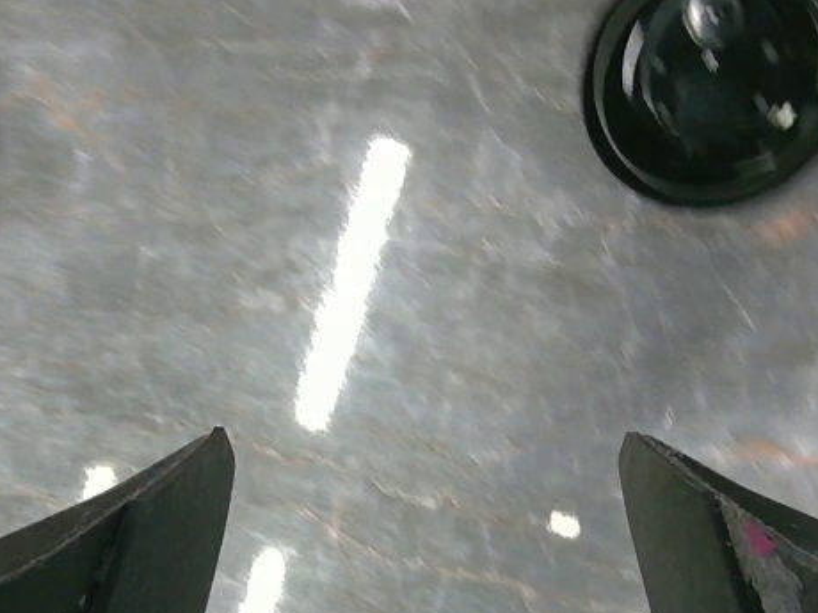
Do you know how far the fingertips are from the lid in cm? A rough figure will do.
19
